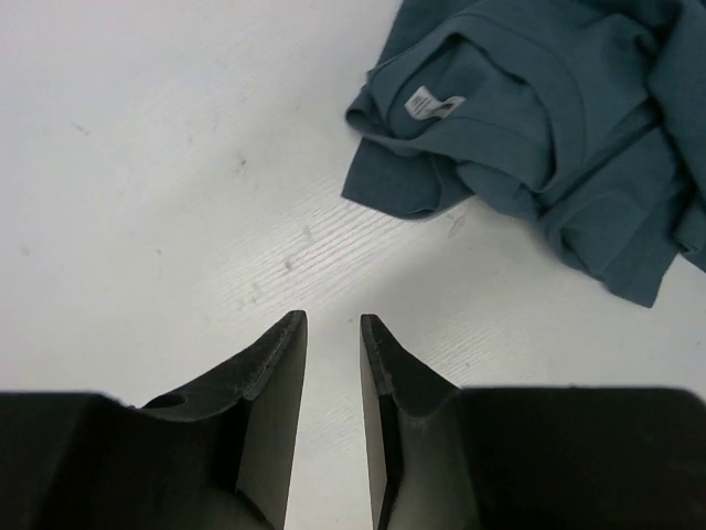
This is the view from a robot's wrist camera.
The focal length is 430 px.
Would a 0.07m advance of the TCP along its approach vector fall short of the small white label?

yep

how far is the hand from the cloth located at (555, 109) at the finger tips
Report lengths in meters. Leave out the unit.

0.181

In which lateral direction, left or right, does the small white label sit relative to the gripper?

right

